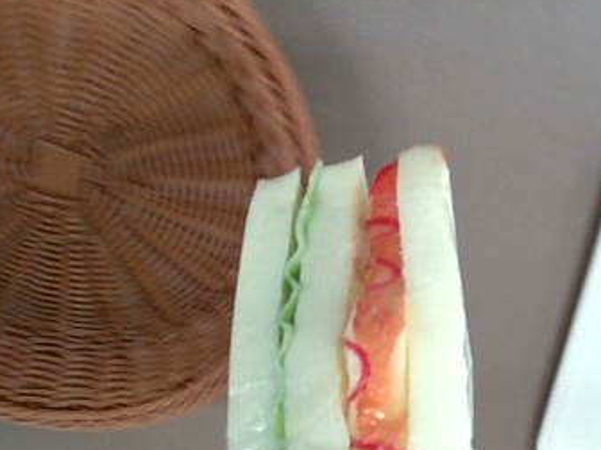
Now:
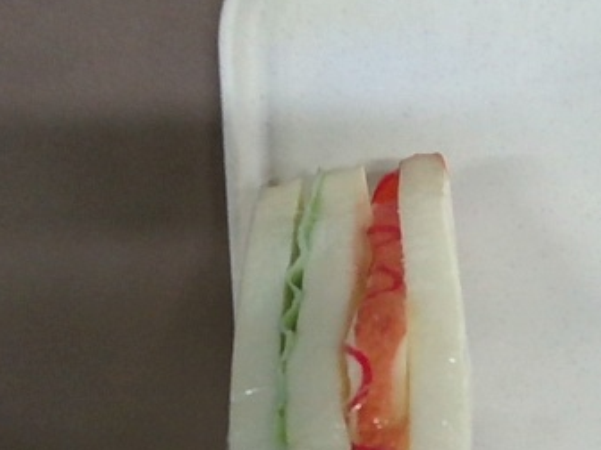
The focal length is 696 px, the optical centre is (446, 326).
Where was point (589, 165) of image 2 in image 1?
out of view
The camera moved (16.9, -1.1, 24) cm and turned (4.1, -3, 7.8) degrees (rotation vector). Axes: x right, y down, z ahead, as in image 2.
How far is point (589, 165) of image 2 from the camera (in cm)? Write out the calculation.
In image 1: out of view, so can't triangulate
Depth by eye ≈ 20.8 cm
